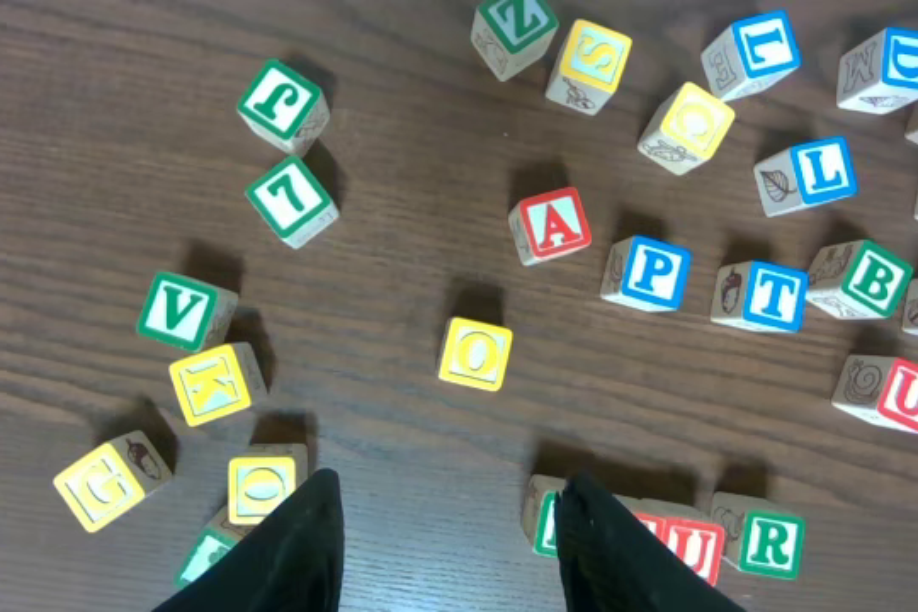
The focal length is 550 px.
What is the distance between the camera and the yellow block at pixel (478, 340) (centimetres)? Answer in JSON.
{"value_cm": 25.8}
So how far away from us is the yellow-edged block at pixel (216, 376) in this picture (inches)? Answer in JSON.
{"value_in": 9.8}
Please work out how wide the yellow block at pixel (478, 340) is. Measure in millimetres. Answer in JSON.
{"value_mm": 30}
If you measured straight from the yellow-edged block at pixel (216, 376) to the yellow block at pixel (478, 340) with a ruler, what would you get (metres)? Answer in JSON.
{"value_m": 0.120}
